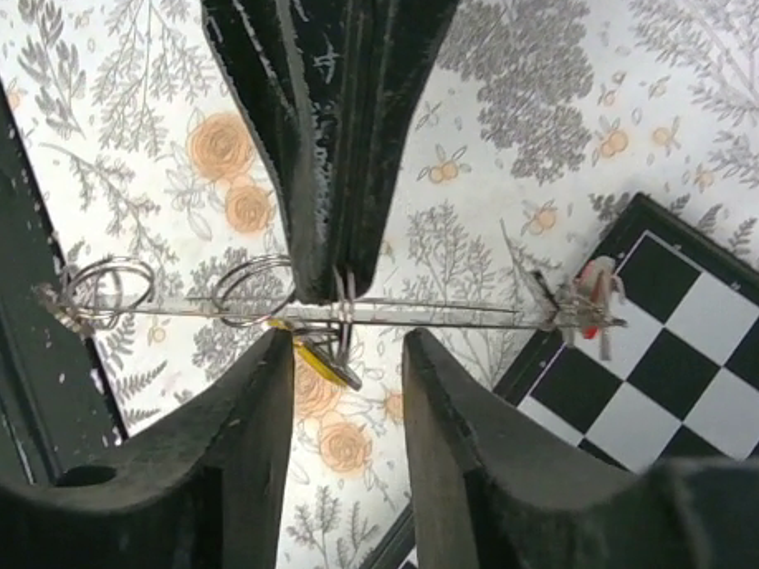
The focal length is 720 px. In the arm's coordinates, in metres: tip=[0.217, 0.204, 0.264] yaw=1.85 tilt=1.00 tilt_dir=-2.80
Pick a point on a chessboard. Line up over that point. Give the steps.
Chessboard: at (736, 379)
Going straight down, the gripper lands at: (397, 343)
Offset right in the picture: about 0.176 m
Offset up in the picture: about -0.019 m
Picture right, in the arm's axes = (cos(yaw), sin(yaw)) = (cos(1.85), sin(1.85)) = (-0.276, 0.961)
Picture up, in the arm's axes = (-sin(yaw), cos(yaw)) = (-0.961, -0.276)
Move = offset right * picture right + offset up * picture up = 0.176 * (-0.276, 0.961) + (-0.019) * (-0.961, -0.276) = (-0.030, 0.174) m
Goal = tip + move = (0.217, 0.204) + (-0.030, 0.174) = (0.187, 0.378) m
Length of the move = sqrt((-0.030)^2 + 0.174^2) = 0.177 m
Already lined up (within 0.02 m)? 0.177 >= 0.02, so no
